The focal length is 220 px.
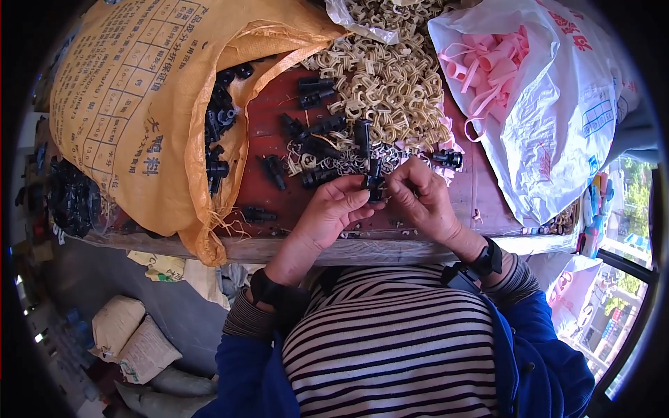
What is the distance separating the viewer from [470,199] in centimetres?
32.2

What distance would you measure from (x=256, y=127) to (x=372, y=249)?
263mm

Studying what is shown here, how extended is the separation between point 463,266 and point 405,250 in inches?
3.68

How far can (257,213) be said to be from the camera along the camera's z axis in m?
0.300

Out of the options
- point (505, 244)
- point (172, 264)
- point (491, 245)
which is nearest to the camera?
point (491, 245)

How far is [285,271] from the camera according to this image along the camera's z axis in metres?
0.272

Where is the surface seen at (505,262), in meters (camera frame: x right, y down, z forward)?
(0.237, 0.064, 0.232)

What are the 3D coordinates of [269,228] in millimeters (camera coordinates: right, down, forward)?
(-106, 17, 320)

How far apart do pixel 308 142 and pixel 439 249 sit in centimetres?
26.3

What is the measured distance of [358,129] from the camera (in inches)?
10.40

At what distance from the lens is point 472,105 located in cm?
28.1

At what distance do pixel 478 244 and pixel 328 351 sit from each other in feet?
0.723

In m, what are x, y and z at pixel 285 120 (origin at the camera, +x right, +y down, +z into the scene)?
(-0.079, -0.143, 0.290)

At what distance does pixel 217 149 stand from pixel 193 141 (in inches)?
3.77

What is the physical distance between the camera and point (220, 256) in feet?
1.001

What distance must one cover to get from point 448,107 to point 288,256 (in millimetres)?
351

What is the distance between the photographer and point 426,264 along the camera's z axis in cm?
33.3

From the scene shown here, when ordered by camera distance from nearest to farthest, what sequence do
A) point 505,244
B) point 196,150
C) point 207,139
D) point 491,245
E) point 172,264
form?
point 196,150 → point 491,245 → point 207,139 → point 505,244 → point 172,264

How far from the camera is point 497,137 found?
0.937ft

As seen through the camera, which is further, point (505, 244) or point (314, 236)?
point (505, 244)

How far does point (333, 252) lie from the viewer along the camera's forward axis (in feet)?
1.040

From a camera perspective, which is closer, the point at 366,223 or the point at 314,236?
the point at 314,236
